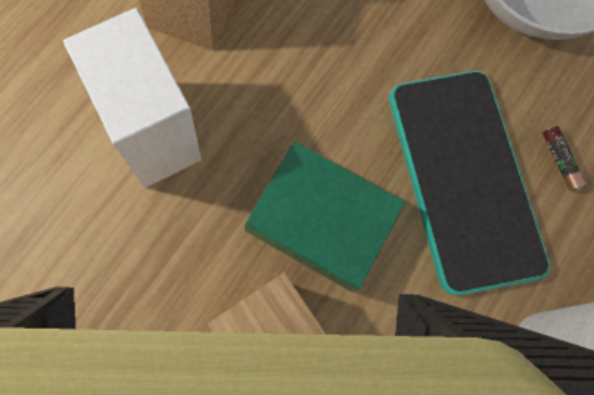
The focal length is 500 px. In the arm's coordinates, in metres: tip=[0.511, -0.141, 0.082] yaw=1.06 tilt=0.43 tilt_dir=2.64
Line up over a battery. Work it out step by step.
Battery: at (563, 158)
Going straight down, the gripper lands at: (236, 317)
Gap right in the image ≈ 0.217 m
Gap up in the image ≈ 0.109 m
Image right, in the arm's axes = (cos(yaw), sin(yaw)) = (cos(1.06), sin(1.06)) = (0.489, 0.872)
Image up, in the arm's axes = (-sin(yaw), cos(yaw)) = (-0.872, 0.489)
Move = gap right · image right + gap up · image up = 0.217 · (0.489, 0.872) + 0.109 · (-0.872, 0.489) = (0.011, 0.243) m
New position = tip + move = (0.511, -0.141) + (0.011, 0.243) = (0.522, 0.102) m
Length of the move = √(0.011² + 0.243²) = 0.243 m
Already lined up (within 0.02 m)? 0.243 ≥ 0.02, so no
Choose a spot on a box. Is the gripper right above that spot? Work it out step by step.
Box: at (325, 217)
Going straight down, the gripper lands at: (236, 317)
Gap right in the image ≈ 0.053 m
Gap up in the image ≈ 0.062 m
Image right, in the arm's axes = (cos(yaw), sin(yaw)) = (cos(1.06), sin(1.06)) = (0.489, 0.872)
Image up, in the arm's axes = (-sin(yaw), cos(yaw)) = (-0.872, 0.489)
Move = gap right · image right + gap up · image up = 0.053 · (0.489, 0.872) + 0.062 · (-0.872, 0.489) = (-0.028, 0.077) m
New position = tip + move = (0.511, -0.141) + (-0.028, 0.077) = (0.483, -0.064) m
Length of the move = √((-0.028)² + 0.077²) = 0.082 m
Lined up (within 0.02 m)? 0.082 ≥ 0.02, so no
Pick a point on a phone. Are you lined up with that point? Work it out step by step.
Phone: at (467, 183)
Going straight down, the gripper lands at: (236, 317)
Gap right in the image ≈ 0.152 m
Gap up in the image ≈ 0.091 m
Image right, in the arm's axes = (cos(yaw), sin(yaw)) = (cos(1.06), sin(1.06)) = (0.489, 0.872)
Image up, in the arm's axes = (-sin(yaw), cos(yaw)) = (-0.872, 0.489)
Move = gap right · image right + gap up · image up = 0.152 · (0.489, 0.872) + 0.091 · (-0.872, 0.489) = (-0.005, 0.177) m
New position = tip + move = (0.511, -0.141) + (-0.005, 0.177) = (0.506, 0.036) m
Length of the move = √((-0.005)² + 0.177²) = 0.177 m
Lined up (within 0.02 m)? 0.177 ≥ 0.02, so no
